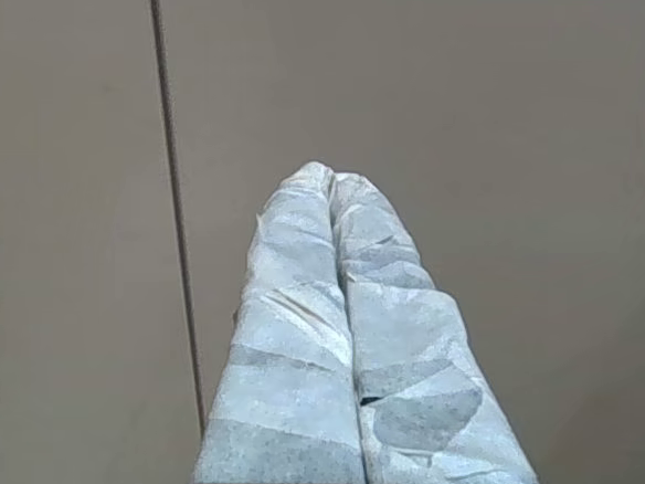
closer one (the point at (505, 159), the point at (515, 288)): The point at (505, 159).
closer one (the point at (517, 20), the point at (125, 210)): The point at (517, 20).
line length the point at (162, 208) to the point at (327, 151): 10.8 centimeters.
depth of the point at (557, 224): 49.0 centimeters.
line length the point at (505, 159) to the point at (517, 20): 9.3 centimeters.
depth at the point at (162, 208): 44.2 centimeters.
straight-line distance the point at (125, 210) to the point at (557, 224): 28.3 centimeters.
